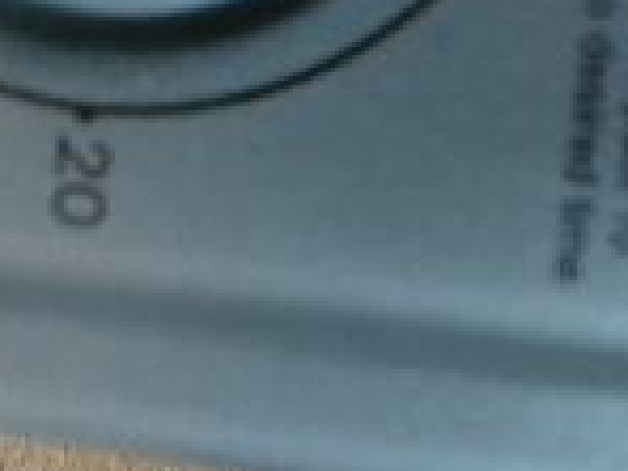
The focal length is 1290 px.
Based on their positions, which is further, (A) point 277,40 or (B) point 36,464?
(B) point 36,464

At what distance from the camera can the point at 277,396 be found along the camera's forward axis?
62mm

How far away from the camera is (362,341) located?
6.1 centimetres

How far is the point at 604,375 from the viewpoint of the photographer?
0.194ft

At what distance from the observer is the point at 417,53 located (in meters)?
0.062

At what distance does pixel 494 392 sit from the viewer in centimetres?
6.0

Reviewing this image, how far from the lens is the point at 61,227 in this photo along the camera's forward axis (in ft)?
0.210

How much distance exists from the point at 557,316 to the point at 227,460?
0.018m

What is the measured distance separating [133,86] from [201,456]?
1.8 cm

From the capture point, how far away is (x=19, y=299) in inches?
2.55

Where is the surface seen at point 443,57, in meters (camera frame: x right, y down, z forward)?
(0.006, -0.008, 0.061)

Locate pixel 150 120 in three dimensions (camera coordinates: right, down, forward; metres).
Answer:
(-0.008, -0.005, 0.063)

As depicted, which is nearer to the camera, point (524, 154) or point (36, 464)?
point (524, 154)

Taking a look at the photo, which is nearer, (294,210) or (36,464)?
(294,210)

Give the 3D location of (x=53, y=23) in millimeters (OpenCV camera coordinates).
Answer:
(-12, -10, 63)

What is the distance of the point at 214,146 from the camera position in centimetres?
6.2

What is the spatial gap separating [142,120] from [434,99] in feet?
0.046

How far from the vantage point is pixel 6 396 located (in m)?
0.065
